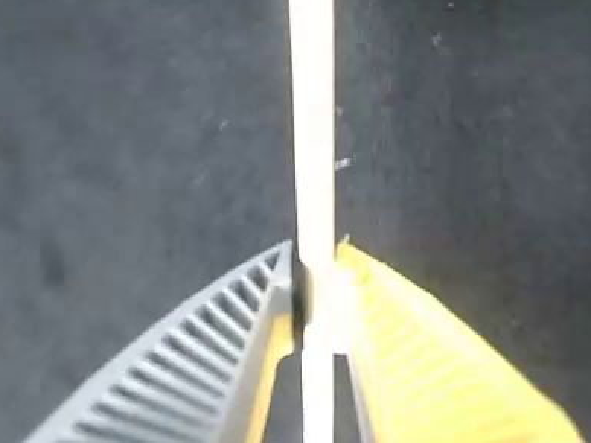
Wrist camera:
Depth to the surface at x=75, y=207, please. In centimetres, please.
Around 20.5 centimetres
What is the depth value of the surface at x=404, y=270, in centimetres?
Around 20.8 centimetres
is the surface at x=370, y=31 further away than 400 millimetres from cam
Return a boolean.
False
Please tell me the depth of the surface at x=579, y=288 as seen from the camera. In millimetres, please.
Around 207 millimetres
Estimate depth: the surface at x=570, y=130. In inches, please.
Around 7.2 inches
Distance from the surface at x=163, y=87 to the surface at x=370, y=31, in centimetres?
Around 5.7 centimetres
